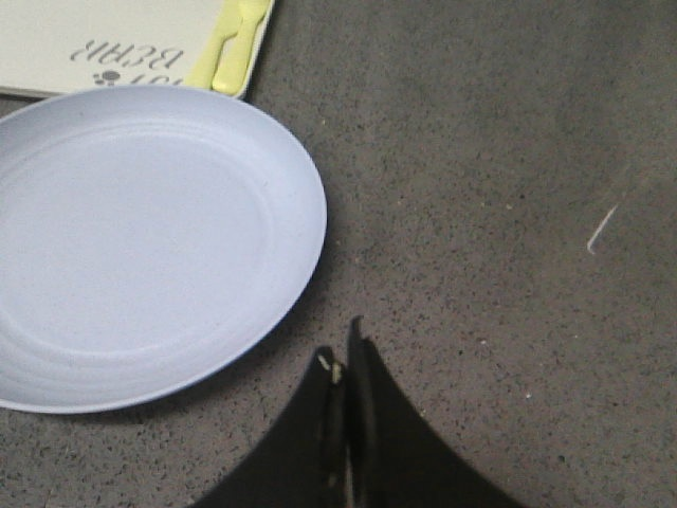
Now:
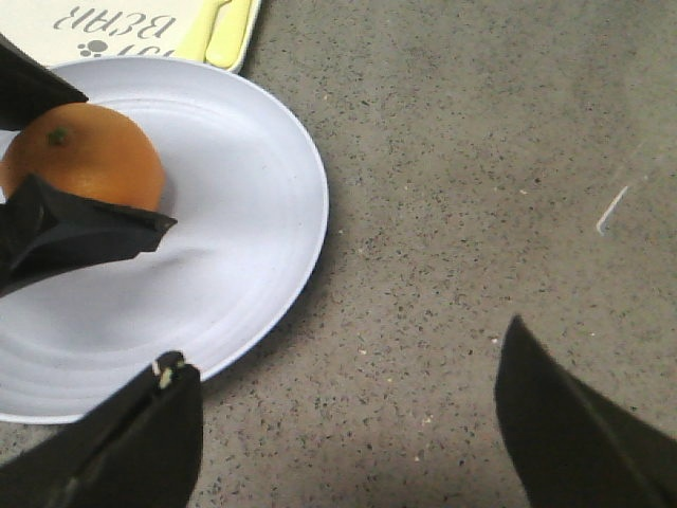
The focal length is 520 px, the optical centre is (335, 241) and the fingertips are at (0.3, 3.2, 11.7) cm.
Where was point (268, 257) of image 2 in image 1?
[270, 265]
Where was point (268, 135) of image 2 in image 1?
[269, 155]
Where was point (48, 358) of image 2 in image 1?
[63, 357]
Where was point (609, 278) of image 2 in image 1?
[591, 285]
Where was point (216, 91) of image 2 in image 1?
[221, 116]
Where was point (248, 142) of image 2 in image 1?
[250, 161]
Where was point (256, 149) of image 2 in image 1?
[258, 168]
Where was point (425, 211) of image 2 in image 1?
[417, 224]
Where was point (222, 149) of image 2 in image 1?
[226, 167]
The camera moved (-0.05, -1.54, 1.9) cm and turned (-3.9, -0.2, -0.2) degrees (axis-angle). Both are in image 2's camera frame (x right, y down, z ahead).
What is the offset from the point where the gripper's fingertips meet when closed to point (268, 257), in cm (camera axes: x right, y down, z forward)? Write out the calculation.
Match in image 1: (270, 265)
Lens distortion: small
With the camera's turn undone = (270, 265) rotated by (3.9, 0.2, 0.2) degrees = (272, 229)
Shift in y = 229 - 257 = -28 px
Pixels from centre = 229 - 241 = -12 px
Depth = (focal length * move down - pixels from centre * move ahead) / shift = (520 * (-1.54) - (-12) * 1.9) / (-28) = (-800.8 - (-22.8)) / (-28) = -778 / (-28) = 27.8 cm
Right of the camera = (x - centre x) * depth / focal length = (268 - 335) * 27.8 / 520 = -3.6 cm
Down from the camera = (y - centre y) * depth / focal length = (257 - 241) * 27.8 / 520 = 0.9 cm
Offset = (right, down, depth) - fingertips = (-3.6, 0.9, 27.8) - (0.3, 3.2, 11.7) = (-3.9, -2.3, 16.1) cm
Would closing now pinch that exact spot? no
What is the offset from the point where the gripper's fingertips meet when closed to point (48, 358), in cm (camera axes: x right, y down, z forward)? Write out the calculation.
Match in image 1: (63, 357)
Lens distortion: small
With the camera's turn undone = (63, 357) rotated by (3.9, 0.2, 0.2) degrees = (68, 319)
Shift in y = 319 - 358 = -39 px
Pixels from centre = 319 - 241 = 78 px
Depth = (focal length * move down - pixels from centre * move ahead) / shift = (520 * (-1.54) - 78 * 1.9) / (-39) = (-800.8 - 148.2) / (-39) = -949 / (-39) = 24.3 cm
Right of the camera = (x - centre x) * depth / focal length = (48 - 335) * 24.3 / 520 = -13.4 cm
Down from the camera = (y - centre y) * depth / focal length = (358 - 241) * 24.3 / 520 = 5.5 cm
Offset = (right, down, depth) - fingertips = (-13.4, 5.5, 24.3) - (0.3, 3.2, 11.7) = (-13.7, 2.3, 12.6) cm
Would closing now pinch that exact spot? no
